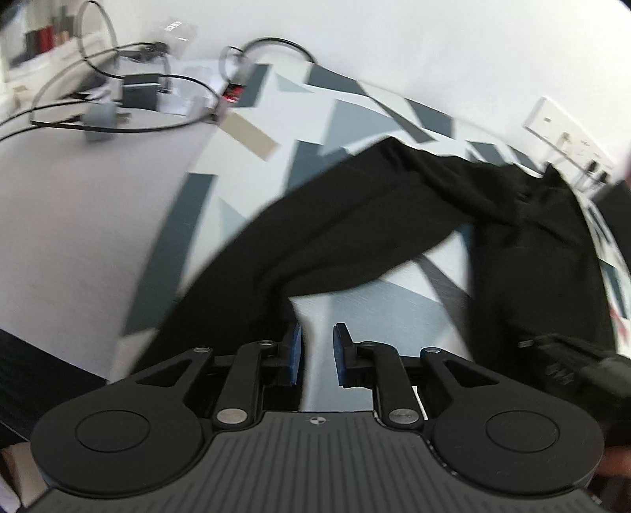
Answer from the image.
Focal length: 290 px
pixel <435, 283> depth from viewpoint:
24.8 centimetres.
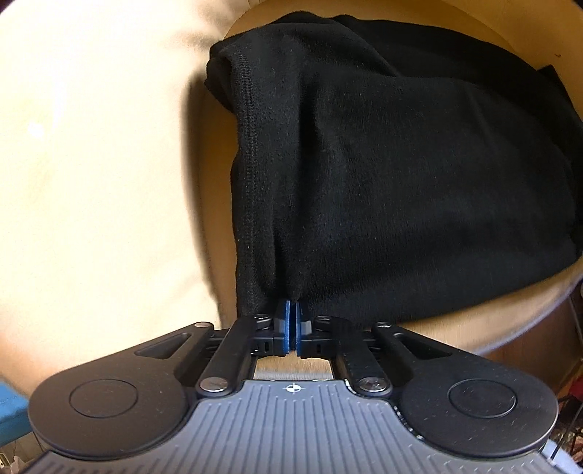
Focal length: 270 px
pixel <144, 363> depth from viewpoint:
6.4 centimetres.
